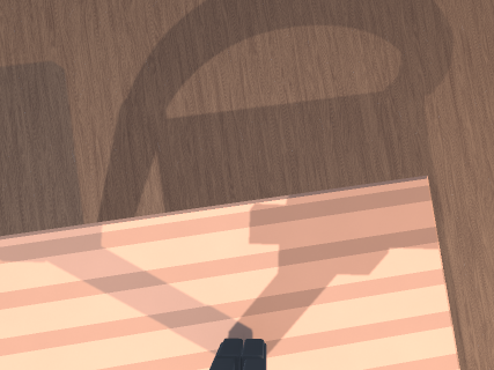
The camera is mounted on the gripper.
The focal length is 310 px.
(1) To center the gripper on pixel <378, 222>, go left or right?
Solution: right
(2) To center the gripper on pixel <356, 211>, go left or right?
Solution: right
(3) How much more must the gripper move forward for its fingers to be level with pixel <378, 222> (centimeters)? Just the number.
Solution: 0.6
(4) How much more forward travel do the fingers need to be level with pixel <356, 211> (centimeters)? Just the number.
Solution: 0.6
